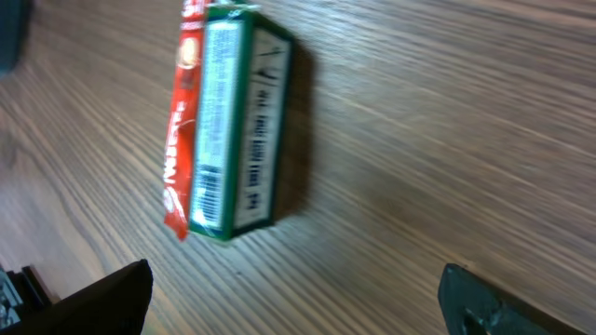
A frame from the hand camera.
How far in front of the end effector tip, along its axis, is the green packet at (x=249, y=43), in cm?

5.2

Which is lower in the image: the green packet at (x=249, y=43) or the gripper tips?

the gripper tips

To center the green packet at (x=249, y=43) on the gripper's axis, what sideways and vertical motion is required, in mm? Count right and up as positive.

(-18, 66)

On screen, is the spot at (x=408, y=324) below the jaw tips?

yes

